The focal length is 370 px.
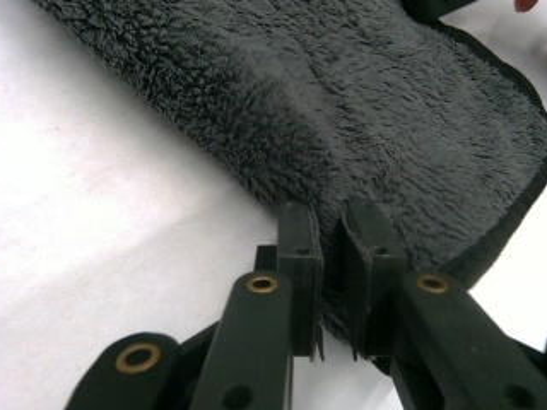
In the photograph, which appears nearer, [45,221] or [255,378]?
[255,378]

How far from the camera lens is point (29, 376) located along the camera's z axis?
87 mm

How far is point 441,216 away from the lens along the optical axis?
12.4cm

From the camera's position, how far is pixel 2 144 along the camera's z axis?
0.345 feet

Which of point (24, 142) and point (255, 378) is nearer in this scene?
point (255, 378)

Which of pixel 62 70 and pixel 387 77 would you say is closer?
pixel 62 70

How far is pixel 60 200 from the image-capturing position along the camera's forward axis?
104 mm

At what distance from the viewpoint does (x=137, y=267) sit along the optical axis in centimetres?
10.3

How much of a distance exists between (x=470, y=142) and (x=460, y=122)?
0.038 feet

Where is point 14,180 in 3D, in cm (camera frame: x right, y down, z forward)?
(-7.0, -0.7, 10.2)

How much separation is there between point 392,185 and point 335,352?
0.06 meters

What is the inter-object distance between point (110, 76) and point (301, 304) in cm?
10.1

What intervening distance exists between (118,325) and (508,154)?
17.1 centimetres

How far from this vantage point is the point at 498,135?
0.17 metres

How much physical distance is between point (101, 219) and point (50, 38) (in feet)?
0.22

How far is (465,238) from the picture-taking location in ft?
0.40

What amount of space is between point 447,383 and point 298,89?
0.319 ft

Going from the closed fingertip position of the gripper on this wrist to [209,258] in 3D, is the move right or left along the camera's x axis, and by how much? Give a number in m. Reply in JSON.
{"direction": "left", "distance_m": 0.033}

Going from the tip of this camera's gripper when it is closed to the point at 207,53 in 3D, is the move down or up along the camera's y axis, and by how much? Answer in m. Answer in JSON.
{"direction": "up", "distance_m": 0.047}

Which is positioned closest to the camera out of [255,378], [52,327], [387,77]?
[255,378]

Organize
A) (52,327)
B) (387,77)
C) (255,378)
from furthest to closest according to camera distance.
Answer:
(387,77), (52,327), (255,378)

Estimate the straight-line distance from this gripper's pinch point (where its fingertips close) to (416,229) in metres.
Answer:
0.03

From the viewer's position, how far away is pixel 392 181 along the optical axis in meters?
0.12

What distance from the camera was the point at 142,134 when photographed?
12.0cm

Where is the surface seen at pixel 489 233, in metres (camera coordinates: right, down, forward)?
(0.078, 0.010, 0.130)

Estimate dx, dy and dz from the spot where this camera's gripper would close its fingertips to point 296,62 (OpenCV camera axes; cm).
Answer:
(-0.6, -5.9, 2.4)

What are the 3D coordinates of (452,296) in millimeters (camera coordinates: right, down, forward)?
(32, 16, 65)
